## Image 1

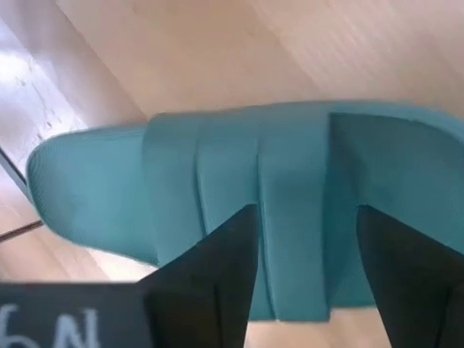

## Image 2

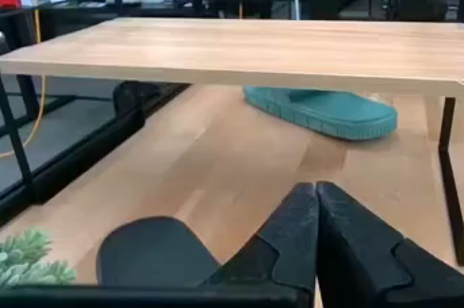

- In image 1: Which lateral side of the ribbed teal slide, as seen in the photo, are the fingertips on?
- Right.
